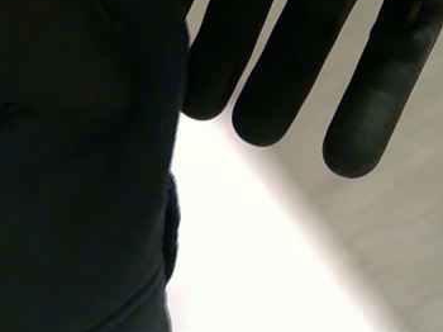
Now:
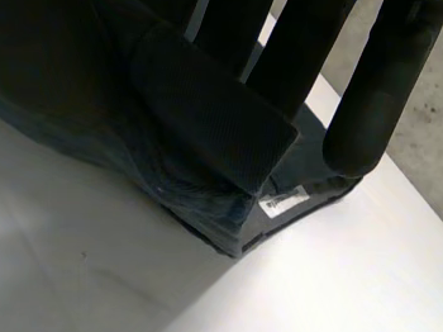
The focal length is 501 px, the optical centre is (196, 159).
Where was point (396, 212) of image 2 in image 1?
[283, 297]
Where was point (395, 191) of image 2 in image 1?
[286, 272]
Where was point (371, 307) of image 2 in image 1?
out of view
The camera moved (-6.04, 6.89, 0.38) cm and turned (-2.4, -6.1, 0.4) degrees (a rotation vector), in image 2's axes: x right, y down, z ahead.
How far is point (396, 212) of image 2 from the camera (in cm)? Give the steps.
In image 1: (283, 297)
Lens distortion: small
With the camera's turn undone = (283, 297) rotated by (2.4, 6.1, -0.4) degrees = (339, 277)
Shift in y = 277 - 212 = 65 px
Pixels from centre = 277 - 159 = 118 px
Depth = (focal length · move down - pixels from centre · move ahead) / shift = (501 · 6.89 - 118 · 0.38) / 65 = (3451.89 - 44.84) / 65 = 3407.05 / 65 = 52.4 cm
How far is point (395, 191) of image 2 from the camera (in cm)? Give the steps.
In image 1: (286, 272)
Lens distortion: small
With the camera's turn undone = (286, 272) rotated by (2.4, 6.1, -0.4) degrees = (342, 252)
Shift in y = 252 - 191 = 61 px
Pixels from centre = 252 - 159 = 93 px
Depth = (focal length · move down - pixels from centre · move ahead) / shift = (501 · 6.89 - 93 · 0.38) / 61 = (3451.89 - 35.34) / 61 = 3416.55 / 61 = 56.0 cm
